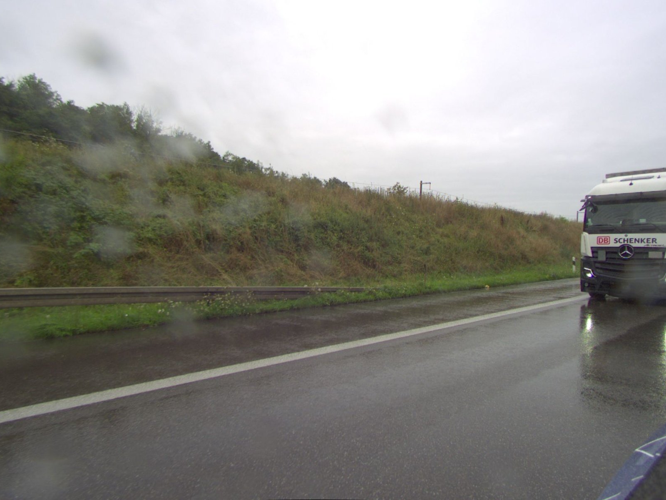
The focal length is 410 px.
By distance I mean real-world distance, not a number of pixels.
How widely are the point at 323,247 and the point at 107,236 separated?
26.9 feet

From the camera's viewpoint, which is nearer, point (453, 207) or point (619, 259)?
point (619, 259)

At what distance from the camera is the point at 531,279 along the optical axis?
64.1 feet

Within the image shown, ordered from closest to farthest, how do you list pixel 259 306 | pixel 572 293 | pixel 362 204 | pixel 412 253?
pixel 259 306, pixel 572 293, pixel 412 253, pixel 362 204

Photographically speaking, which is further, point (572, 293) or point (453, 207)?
point (453, 207)

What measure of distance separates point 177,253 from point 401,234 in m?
12.3

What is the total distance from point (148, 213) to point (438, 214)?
59.8 feet

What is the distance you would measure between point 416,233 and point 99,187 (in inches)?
611

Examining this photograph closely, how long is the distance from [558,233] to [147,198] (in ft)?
112

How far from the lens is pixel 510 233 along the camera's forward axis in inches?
1125

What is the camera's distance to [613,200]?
13.9 m

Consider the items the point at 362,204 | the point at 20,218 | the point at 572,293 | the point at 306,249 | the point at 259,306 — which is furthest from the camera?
the point at 362,204

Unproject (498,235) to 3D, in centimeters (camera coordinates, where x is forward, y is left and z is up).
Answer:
(2852, -1119, 97)

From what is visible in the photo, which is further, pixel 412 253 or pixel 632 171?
pixel 412 253

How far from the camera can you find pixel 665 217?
455 inches

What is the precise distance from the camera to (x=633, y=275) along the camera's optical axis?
39.1 feet

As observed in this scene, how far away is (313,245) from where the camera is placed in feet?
54.8

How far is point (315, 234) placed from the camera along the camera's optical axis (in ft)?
56.7

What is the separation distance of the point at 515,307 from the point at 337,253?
8.03m

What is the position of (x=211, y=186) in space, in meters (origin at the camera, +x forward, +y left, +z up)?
(16.87, 5.03, 2.55)

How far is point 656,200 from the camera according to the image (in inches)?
517

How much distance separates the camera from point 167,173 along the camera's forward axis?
1630cm

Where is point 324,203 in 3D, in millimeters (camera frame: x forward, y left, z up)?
(20711, 415, 2236)
